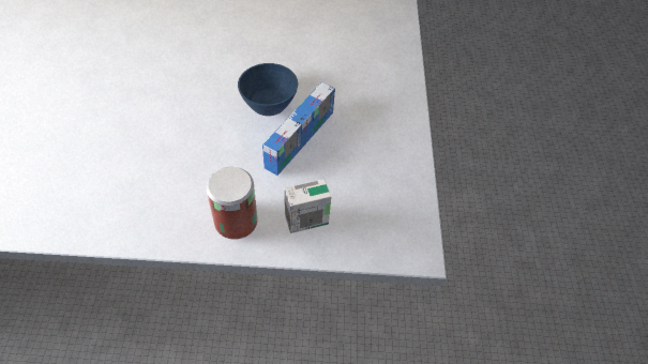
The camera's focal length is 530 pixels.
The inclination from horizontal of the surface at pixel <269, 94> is 1 degree.
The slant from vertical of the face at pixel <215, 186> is 90 degrees.
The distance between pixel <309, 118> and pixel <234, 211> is 24.7 cm.
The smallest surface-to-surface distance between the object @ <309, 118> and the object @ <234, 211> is 8.2 cm.
